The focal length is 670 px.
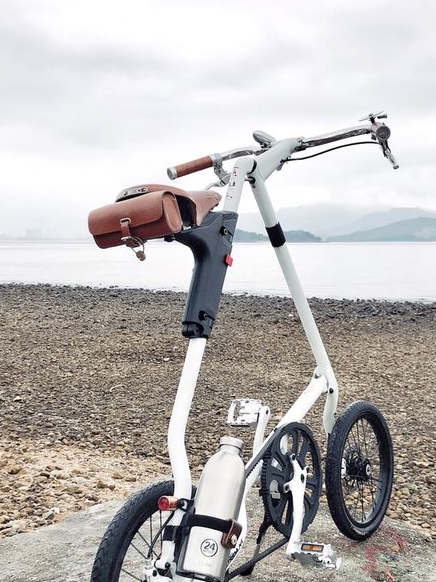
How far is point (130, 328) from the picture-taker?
18031 mm

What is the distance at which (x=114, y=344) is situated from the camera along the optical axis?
595 inches

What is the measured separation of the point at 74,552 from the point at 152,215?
2412 mm

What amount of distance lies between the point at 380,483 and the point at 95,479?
3015 millimetres

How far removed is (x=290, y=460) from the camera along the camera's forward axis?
12.0 feet

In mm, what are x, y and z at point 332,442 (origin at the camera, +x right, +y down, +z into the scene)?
(685, 906, 3930)

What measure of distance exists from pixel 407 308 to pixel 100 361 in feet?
55.2

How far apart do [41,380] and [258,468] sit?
26.6ft

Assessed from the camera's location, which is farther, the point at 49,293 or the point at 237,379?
the point at 49,293

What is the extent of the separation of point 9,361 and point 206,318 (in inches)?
406

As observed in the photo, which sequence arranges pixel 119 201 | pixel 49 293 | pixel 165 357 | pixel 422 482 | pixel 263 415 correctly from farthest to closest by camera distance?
pixel 49 293 > pixel 165 357 > pixel 422 482 > pixel 263 415 > pixel 119 201

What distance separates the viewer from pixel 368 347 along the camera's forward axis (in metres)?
15.9

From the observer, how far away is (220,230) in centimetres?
317

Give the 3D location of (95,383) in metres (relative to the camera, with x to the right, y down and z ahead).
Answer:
(-1.97, 1.50, 10.90)

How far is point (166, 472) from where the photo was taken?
268 inches

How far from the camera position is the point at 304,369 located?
12.4 meters

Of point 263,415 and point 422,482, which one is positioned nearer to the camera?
point 263,415

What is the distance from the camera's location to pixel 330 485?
3.84 m

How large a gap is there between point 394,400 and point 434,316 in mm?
14434

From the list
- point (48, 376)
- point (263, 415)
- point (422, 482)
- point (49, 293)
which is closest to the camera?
point (263, 415)

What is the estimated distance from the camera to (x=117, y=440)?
784 centimetres

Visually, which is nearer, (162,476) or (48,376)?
(162,476)

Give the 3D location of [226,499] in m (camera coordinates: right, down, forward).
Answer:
(0.03, 0.87, 2.75)
